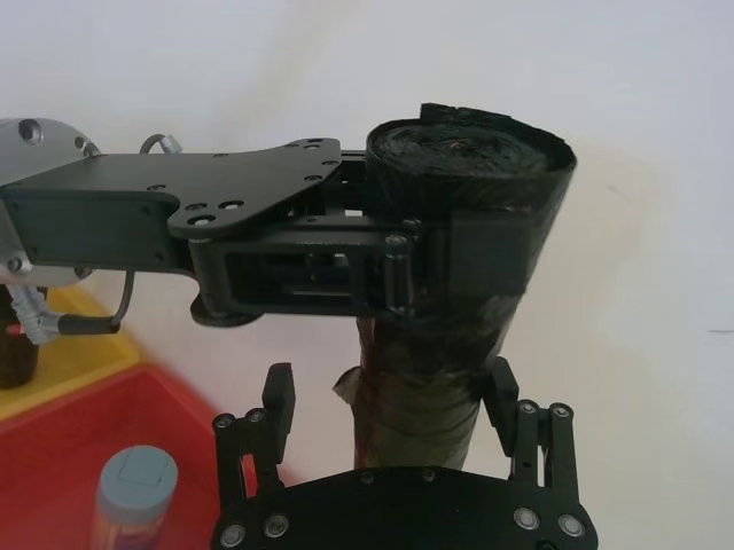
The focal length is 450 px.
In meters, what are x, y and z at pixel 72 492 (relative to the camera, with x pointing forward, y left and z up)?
(0.347, 0.230, -0.169)

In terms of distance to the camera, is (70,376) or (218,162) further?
(70,376)

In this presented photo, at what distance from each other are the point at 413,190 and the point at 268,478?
0.290ft

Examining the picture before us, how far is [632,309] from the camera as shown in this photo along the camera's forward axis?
24.3 centimetres

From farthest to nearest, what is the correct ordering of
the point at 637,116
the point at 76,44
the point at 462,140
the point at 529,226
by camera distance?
the point at 76,44 → the point at 637,116 → the point at 462,140 → the point at 529,226

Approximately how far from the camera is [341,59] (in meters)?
0.29

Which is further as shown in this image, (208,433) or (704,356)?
(208,433)

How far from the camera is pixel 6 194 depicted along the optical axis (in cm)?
12.4

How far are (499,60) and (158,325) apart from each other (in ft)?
1.18

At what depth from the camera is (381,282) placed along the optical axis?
99 mm

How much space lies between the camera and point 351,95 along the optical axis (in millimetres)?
290

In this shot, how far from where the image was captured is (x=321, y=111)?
30.2 centimetres

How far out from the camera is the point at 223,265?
3.82 inches

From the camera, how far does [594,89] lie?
0.751ft

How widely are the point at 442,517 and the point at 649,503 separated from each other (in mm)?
225

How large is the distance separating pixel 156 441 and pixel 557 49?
0.43 m

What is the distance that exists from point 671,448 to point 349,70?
29.2cm

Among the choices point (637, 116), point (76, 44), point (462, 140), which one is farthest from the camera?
point (76, 44)

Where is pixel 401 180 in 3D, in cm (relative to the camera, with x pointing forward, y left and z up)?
(9.7, -0.7, 2.0)

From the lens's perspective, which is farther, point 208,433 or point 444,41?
point 208,433

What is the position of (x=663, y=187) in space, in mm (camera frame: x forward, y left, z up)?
(224, -147, 44)

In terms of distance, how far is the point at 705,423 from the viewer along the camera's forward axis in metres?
0.24

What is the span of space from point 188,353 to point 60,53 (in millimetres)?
296
